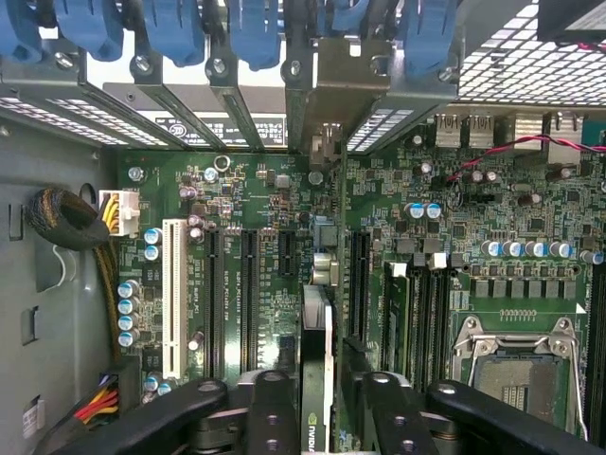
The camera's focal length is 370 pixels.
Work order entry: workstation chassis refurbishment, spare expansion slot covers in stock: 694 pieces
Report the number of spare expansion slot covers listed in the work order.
694 pieces

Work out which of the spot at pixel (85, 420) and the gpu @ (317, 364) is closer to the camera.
The gpu @ (317, 364) is closest.

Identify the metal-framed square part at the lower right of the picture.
It is a processor socket on the circuit board.

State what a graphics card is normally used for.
Rendering images and speeding up computation

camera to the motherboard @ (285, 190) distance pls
Somewhere near 21.0 centimeters.

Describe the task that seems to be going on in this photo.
A gripper seems to be installing or removing an expansion card inside a computer.

